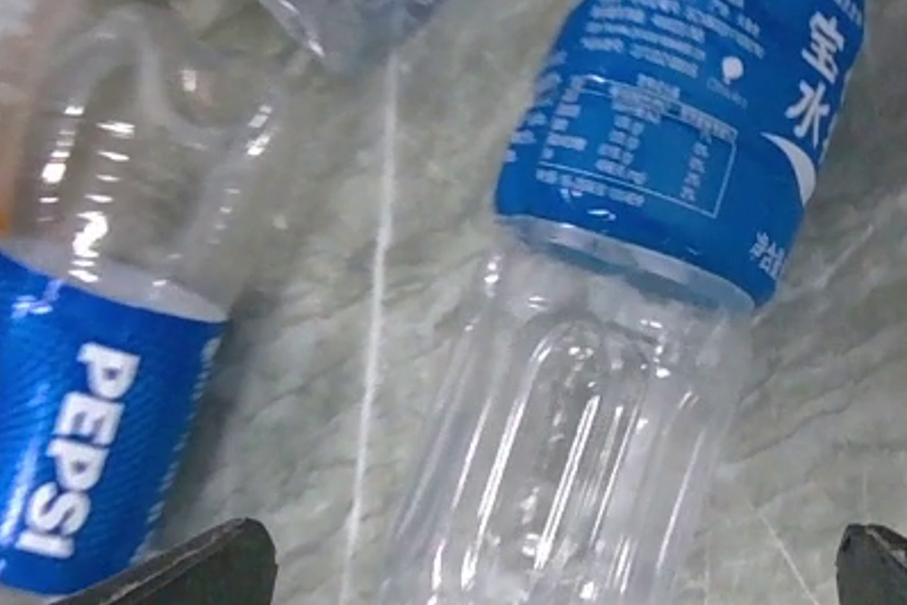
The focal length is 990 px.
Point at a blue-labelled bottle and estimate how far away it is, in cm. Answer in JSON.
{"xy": [671, 135], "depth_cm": 17.7}
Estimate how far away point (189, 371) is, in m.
0.249
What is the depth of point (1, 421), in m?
0.231
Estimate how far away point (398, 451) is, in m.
0.262
